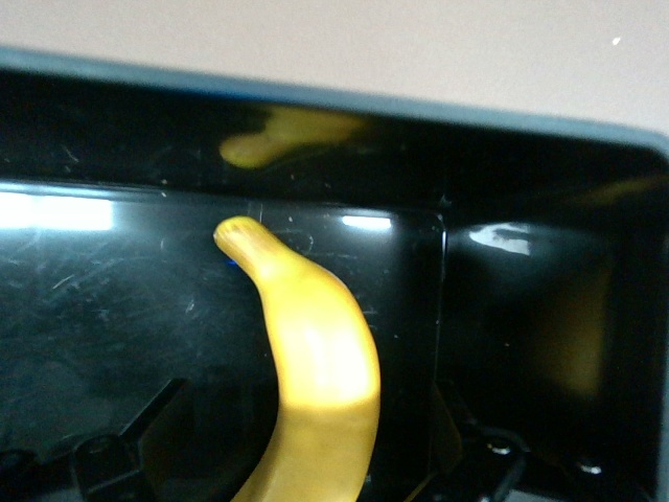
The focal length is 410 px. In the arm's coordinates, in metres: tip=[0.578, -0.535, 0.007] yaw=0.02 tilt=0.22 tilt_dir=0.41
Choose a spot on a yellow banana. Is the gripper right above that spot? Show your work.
Yellow banana: pixel (314, 366)
Going straight down, the gripper lands at: (312, 408)
Error right in the image: about -0.002 m
Error up in the image: about 0.025 m
Image right, in the arm's axes = (cos(yaw), sin(yaw)) = (cos(0.02), sin(0.02)) = (1.000, 0.020)
Image up, in the arm's axes = (-sin(yaw), cos(yaw)) = (-0.020, 1.000)
Move = error right * image right + error up * image up = -0.002 * (1.000, 0.020) + 0.025 * (-0.020, 1.000) = (-0.003, 0.025) m
New position = tip + move = (0.578, -0.535) + (-0.003, 0.025) = (0.575, -0.510) m
Distance to move = sqrt((-0.003)^2 + 0.025^2) = 0.025 m
Lined up (within 0.02 m)? 0.025 >= 0.02, so no
